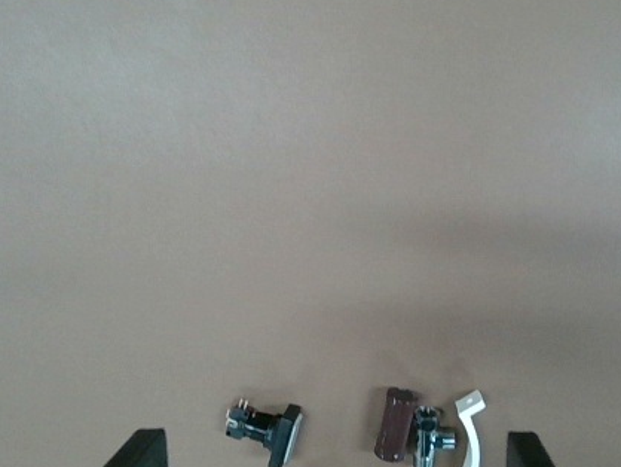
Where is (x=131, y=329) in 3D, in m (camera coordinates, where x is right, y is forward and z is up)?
(-0.157, 0.528, -0.085)

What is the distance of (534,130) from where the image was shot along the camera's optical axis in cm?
48.7

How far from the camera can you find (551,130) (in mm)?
486

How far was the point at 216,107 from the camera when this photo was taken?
0.495 m

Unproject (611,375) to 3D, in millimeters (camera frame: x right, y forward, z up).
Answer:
(288, 519, -136)

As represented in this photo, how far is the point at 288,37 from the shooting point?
0.484m

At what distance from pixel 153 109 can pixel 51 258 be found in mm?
157

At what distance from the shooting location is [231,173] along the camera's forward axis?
50.3 centimetres

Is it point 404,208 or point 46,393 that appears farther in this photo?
point 46,393

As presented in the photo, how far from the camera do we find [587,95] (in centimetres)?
48.1

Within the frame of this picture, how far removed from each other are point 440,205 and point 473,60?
127mm

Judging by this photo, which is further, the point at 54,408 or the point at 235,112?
the point at 54,408

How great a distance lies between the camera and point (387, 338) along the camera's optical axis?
0.521 m

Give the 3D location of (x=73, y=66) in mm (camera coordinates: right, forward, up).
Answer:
(-192, 494, 136)

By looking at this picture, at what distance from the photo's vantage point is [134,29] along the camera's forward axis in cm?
48.8

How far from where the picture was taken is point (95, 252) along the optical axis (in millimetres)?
518

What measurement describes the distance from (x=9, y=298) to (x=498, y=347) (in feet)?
1.435

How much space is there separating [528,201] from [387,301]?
155 millimetres

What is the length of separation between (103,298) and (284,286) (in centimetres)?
15.8

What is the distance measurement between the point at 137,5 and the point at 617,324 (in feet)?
1.659
